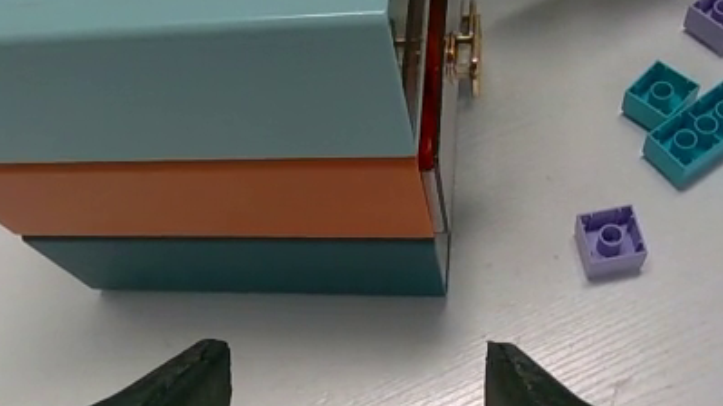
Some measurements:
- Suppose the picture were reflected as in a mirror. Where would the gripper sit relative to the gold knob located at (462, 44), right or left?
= right
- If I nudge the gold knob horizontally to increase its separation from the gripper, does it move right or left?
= right
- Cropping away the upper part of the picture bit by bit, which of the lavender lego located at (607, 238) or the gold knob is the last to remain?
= the lavender lego
